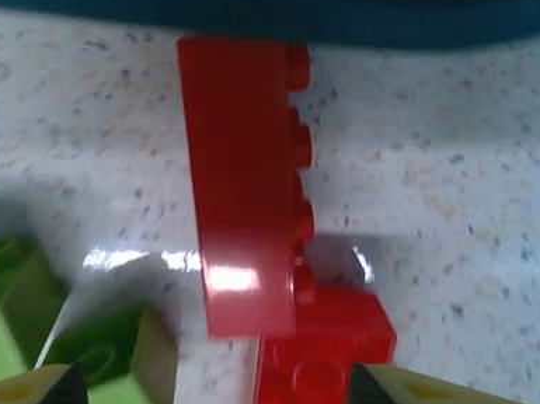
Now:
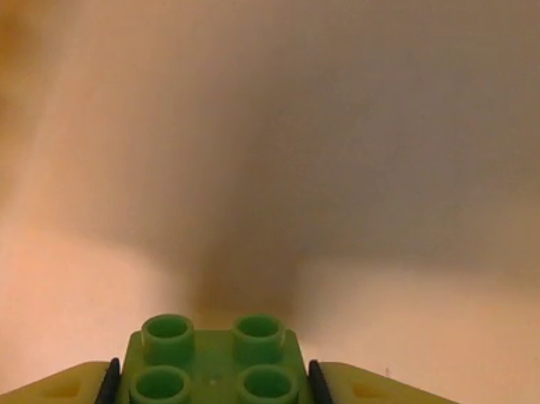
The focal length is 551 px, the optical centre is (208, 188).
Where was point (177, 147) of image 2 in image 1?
out of view
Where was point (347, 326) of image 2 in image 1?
out of view
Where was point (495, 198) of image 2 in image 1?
out of view
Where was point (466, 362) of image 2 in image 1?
out of view
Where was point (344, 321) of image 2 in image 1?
out of view
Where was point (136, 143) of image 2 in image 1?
out of view
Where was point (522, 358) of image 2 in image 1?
out of view
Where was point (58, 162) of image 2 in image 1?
out of view
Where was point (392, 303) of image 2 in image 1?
out of view
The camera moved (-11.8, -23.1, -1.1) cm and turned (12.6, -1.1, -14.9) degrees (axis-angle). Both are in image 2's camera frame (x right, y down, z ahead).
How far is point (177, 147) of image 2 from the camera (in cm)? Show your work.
Match in image 1: out of view, so can't triangulate
Estimated depth ≈ 11.9 cm
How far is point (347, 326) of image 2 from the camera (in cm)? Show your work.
Match in image 1: out of view, so can't triangulate
Estimated depth ≈ 12.1 cm
